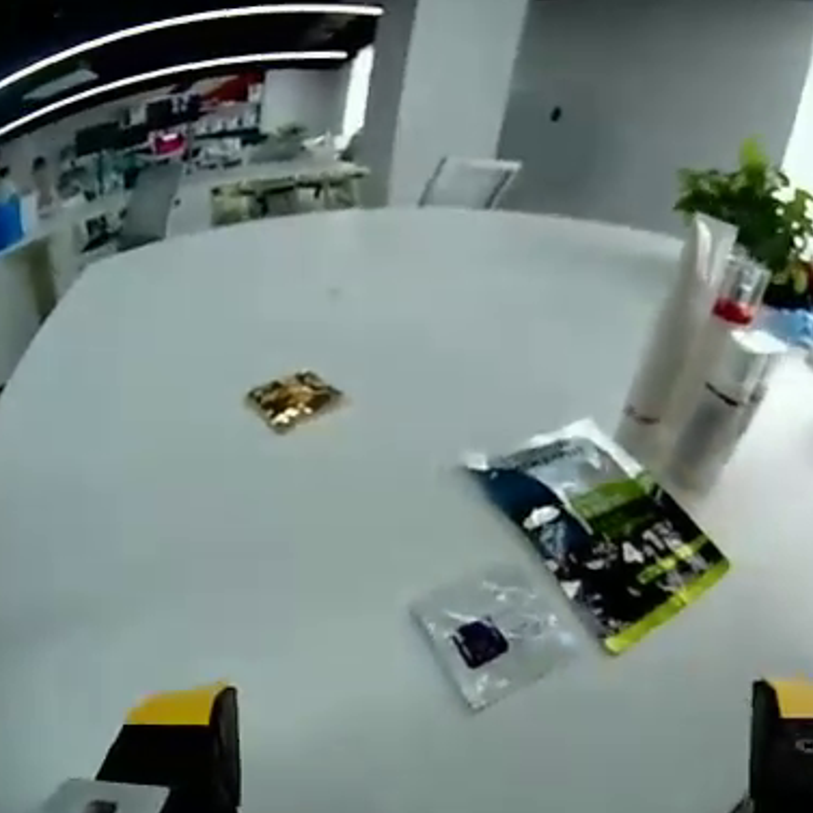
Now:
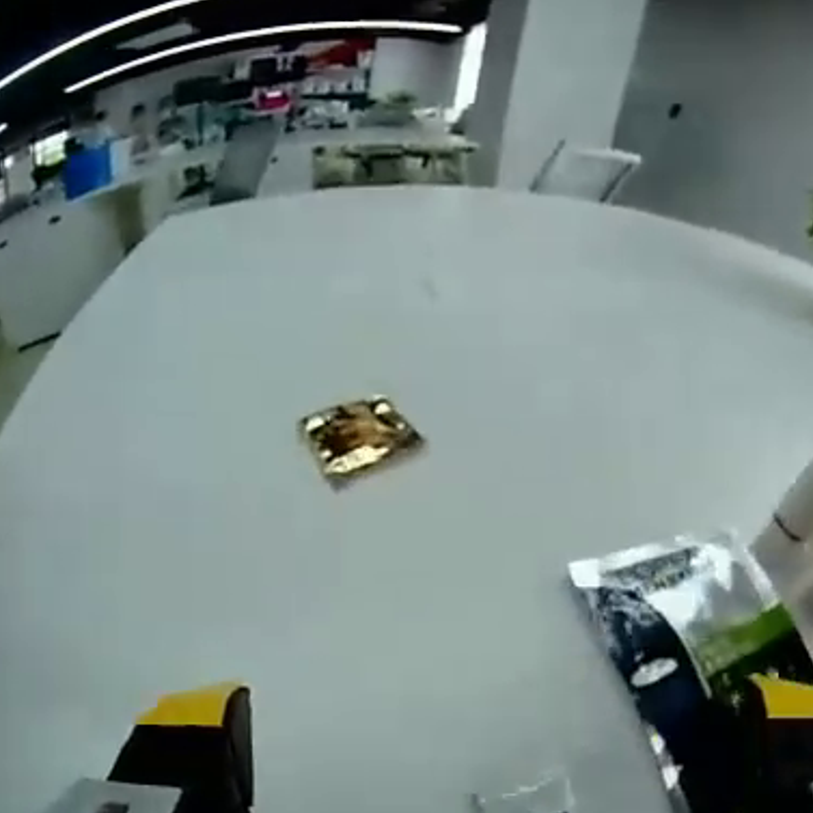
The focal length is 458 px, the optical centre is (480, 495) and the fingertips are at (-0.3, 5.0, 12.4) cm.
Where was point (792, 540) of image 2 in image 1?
[645, 423]
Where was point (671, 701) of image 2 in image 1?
[559, 537]
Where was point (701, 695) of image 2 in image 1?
[584, 532]
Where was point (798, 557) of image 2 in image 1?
[655, 436]
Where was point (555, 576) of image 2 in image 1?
[453, 465]
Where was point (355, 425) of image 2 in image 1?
[290, 391]
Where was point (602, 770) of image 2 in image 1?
[513, 586]
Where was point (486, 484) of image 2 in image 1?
[396, 417]
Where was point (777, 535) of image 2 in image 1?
[632, 423]
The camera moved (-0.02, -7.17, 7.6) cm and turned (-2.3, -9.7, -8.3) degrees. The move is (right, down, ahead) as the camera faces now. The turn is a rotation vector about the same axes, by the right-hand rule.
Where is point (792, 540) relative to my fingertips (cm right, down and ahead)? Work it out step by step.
Match in image 1: (645, 423)
Lens distortion: too large to triangulate
Depth ≈ 22.0 cm
Right of the camera ≈ 18.1 cm
Down from the camera ≈ 2.6 cm
Offset = (right, down, depth) - fingertips = (18.1, 2.6, 22.0) - (-0.3, 5.0, 12.4) = (18.4, -2.4, 9.6) cm
Would closing now pinch that exact spot? no
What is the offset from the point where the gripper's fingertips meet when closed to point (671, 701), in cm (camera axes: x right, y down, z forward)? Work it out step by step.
Match in image 1: (559, 537)
Lens distortion: too large to triangulate
Depth ≈ 18.2 cm
Right of the camera ≈ 8.8 cm
Down from the camera ≈ 9.5 cm
Offset = (right, down, depth) - fingertips = (8.8, 9.5, 18.2) - (-0.3, 5.0, 12.4) = (9.1, 4.5, 5.8) cm
Would closing now pinch that exact spot? no
